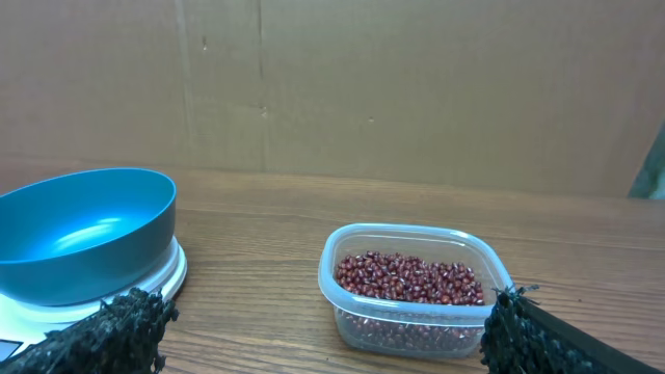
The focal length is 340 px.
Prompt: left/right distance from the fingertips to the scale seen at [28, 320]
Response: 25.0 cm to the left

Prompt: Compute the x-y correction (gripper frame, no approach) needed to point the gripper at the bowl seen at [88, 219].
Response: 27.2 cm to the left, then 12.0 cm down

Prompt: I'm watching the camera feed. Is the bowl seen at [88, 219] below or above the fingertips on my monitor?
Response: above

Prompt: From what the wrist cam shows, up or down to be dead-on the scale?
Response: down

